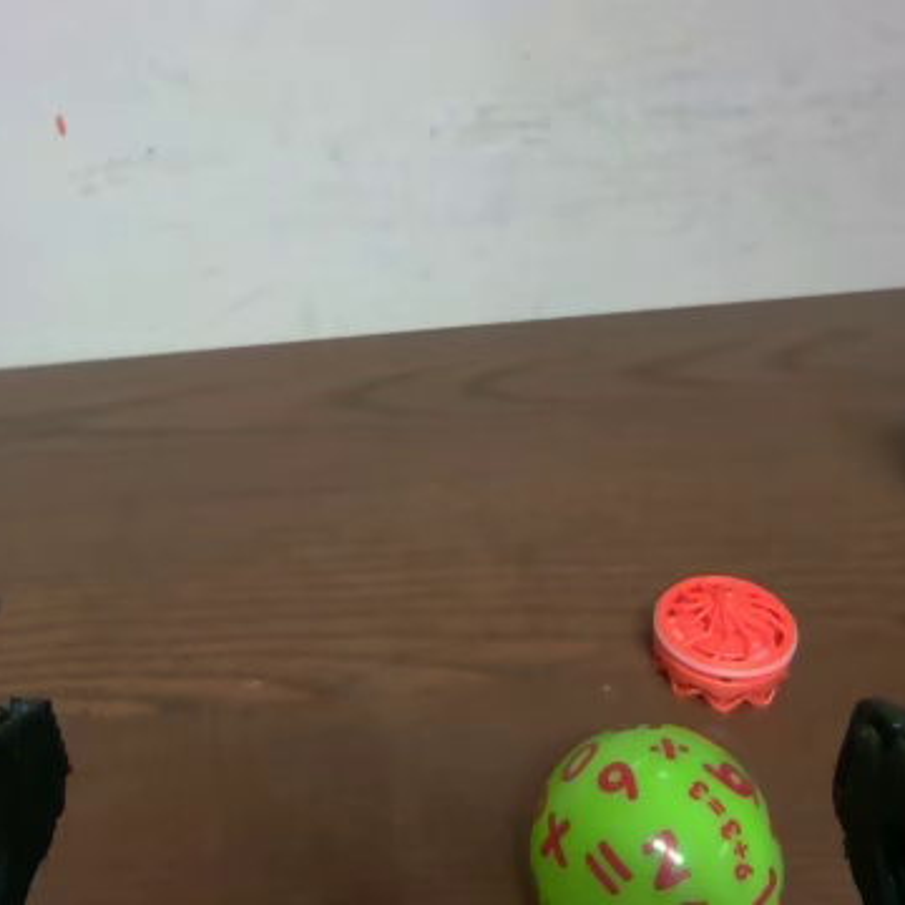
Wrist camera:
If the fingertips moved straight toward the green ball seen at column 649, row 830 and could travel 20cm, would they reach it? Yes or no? yes
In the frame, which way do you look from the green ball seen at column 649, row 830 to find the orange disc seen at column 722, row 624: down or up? up
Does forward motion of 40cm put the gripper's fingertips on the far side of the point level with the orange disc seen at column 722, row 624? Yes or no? yes
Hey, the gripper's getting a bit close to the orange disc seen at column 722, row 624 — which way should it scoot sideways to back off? left
